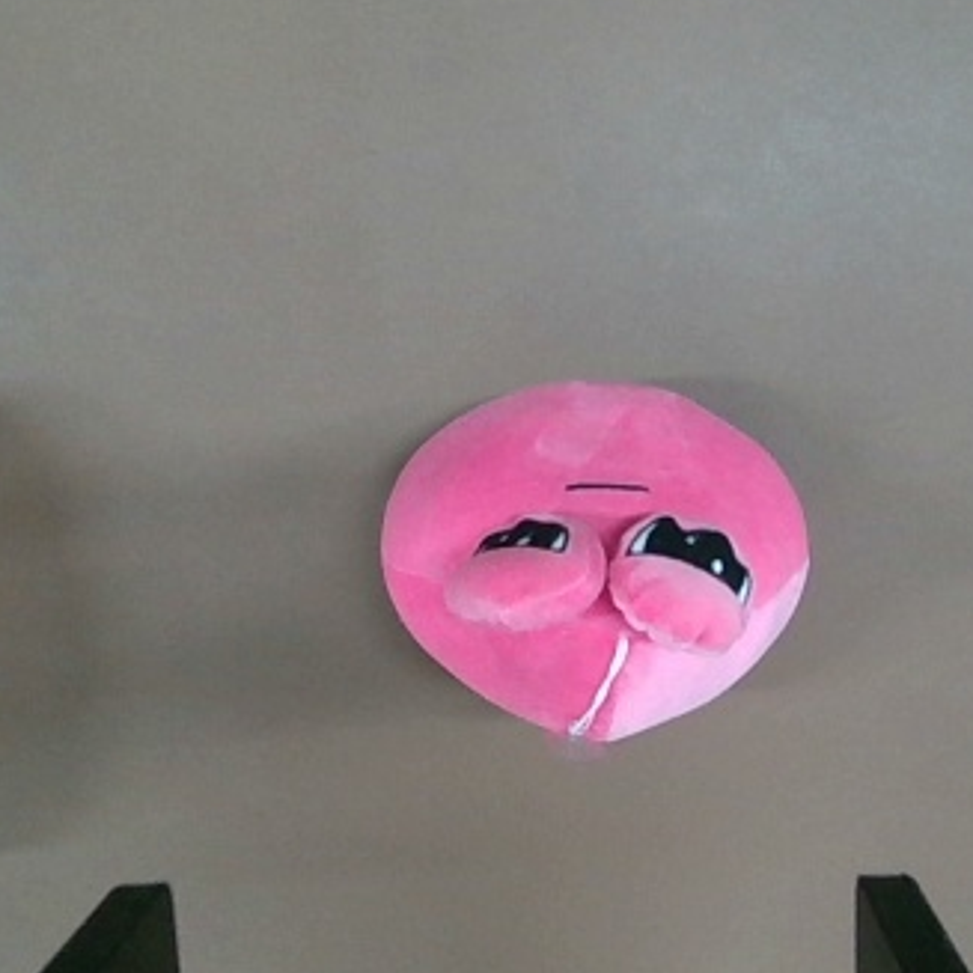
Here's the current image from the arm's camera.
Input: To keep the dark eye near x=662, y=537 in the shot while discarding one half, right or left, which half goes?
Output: Left.
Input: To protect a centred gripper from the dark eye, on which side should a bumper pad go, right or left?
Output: Right.
